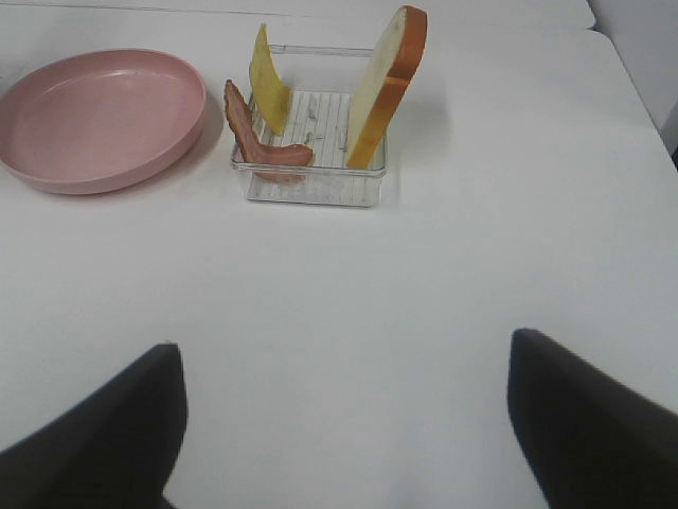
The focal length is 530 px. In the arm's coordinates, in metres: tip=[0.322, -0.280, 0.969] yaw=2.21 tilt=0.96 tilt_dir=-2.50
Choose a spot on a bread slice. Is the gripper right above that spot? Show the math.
Bread slice: pixel (396, 55)
Spot straight below the gripper: below the image
Offset right in the image ≈ 0.052 m
Offset up in the image ≈ 0.313 m
Image right, in the arm's axes = (cos(yaw), sin(yaw)) = (cos(2.21), sin(2.21)) = (-0.597, 0.803)
Image up, in the arm's axes = (-sin(yaw), cos(yaw)) = (-0.803, -0.597)
Move = offset right × image right + offset up × image up = 0.052 × (-0.597, 0.803) + 0.313 × (-0.803, -0.597) = (-0.282, -0.145) m
Target = tip + move = (0.322, -0.280) + (-0.282, -0.145) = (0.040, -0.425) m
Length of the move = √((-0.282)² + (-0.145)²) = 0.317 m
Lined up (within 0.02 m)? 0.317 ≥ 0.02, so no
